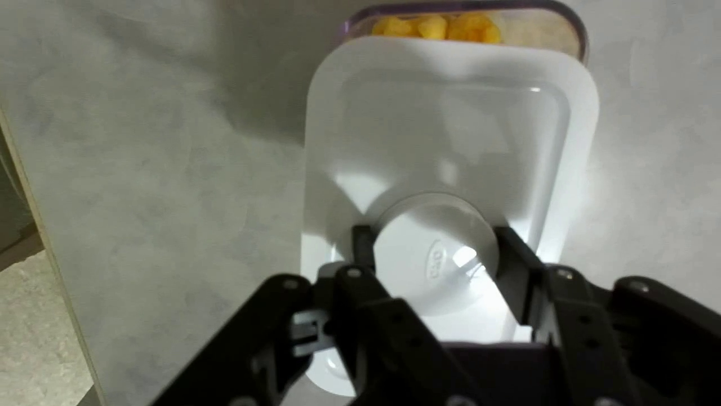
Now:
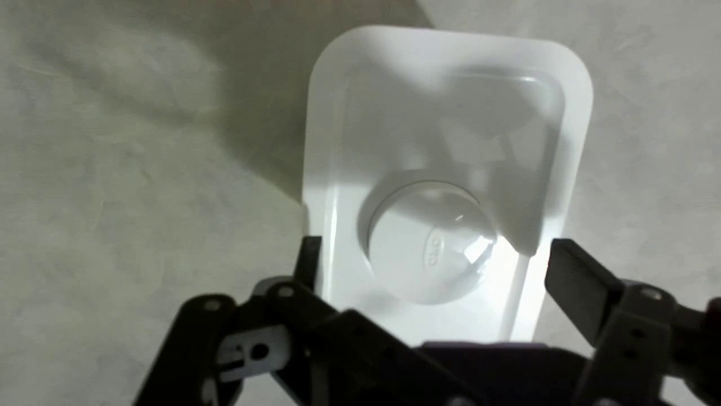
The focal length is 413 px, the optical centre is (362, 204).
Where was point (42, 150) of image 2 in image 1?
[134, 97]
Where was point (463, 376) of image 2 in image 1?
on the gripper
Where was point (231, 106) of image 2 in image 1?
[316, 51]
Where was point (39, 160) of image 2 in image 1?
[131, 107]
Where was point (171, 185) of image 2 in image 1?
[255, 132]
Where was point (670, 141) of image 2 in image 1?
out of view
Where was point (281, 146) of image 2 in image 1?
hidden
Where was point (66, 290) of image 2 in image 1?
[157, 231]
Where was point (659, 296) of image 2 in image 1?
on the gripper
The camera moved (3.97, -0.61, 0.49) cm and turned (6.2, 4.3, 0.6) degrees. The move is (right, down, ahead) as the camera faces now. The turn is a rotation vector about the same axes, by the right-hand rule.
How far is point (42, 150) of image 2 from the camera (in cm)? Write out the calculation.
Match in image 1: (134, 97)
Lens distortion: small
Without the rotation = (134, 97) rotated by (-6.2, -4.3, -0.6) degrees = (96, 142)
Shift in x = 96 - 42 = 54 px
Pixels from centre = 96 - 362 = -266 px
Depth = (focal length * move right - pixels from centre * move ahead) / shift = (413 * 3.97 - (-266) * 0.49) / 54 = (1639.61 - (-130.34)) / 54 = 1769.95 / 54 = 32.8 cm
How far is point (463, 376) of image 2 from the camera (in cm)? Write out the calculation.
Match in image 1: it moves with the camera, so can't triangulate
Depth by eye ≈ 8.7 cm
